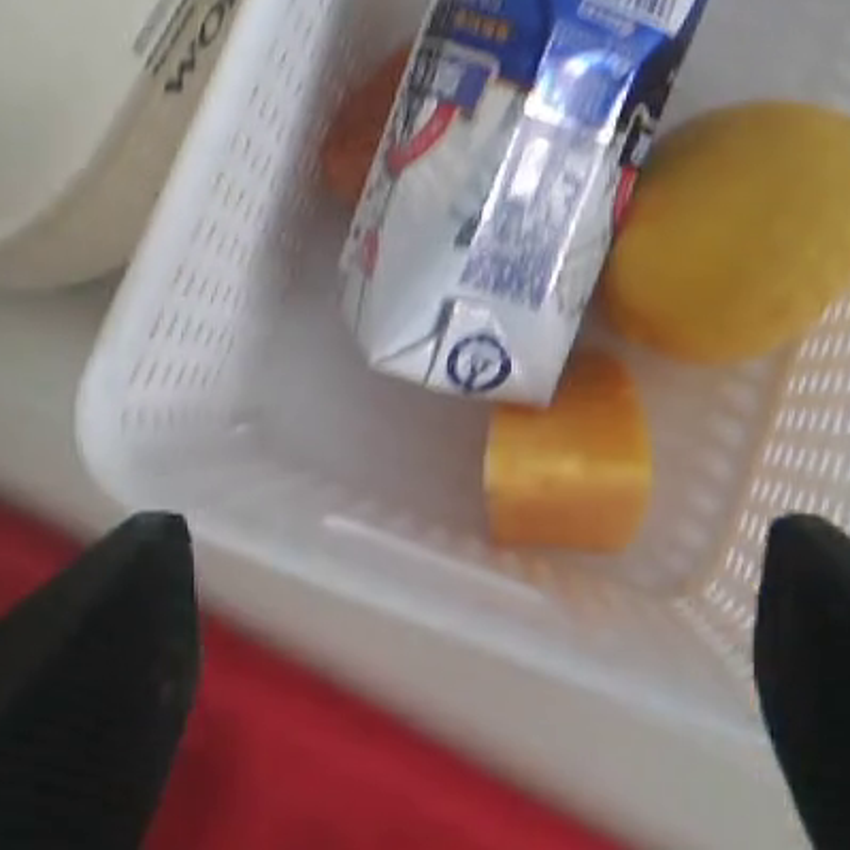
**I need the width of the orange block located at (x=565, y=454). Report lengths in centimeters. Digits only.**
3

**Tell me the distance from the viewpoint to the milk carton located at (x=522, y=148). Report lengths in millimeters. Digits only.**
207

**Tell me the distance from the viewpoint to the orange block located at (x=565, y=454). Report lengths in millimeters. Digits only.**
213

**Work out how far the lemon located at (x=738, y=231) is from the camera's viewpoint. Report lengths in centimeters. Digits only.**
22

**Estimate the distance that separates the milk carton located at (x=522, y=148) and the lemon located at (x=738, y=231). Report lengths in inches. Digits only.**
2

